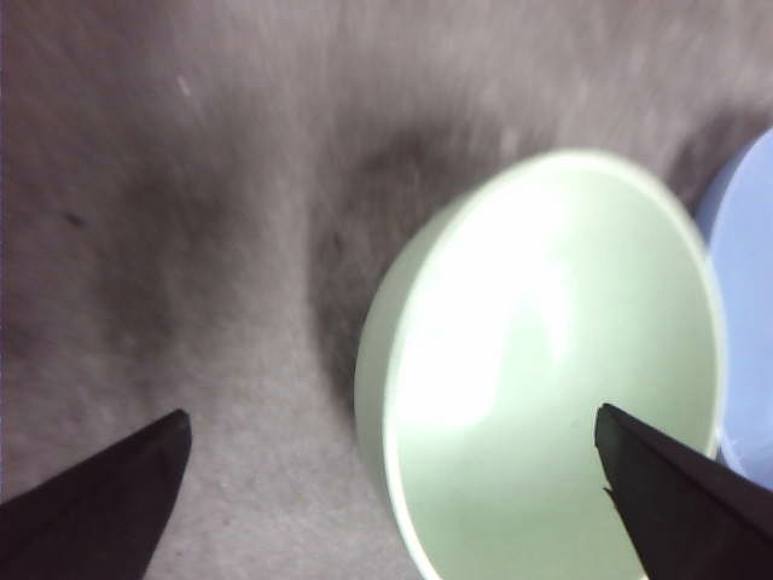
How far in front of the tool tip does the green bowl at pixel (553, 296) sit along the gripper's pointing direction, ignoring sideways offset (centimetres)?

9

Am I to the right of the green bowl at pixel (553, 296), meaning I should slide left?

no

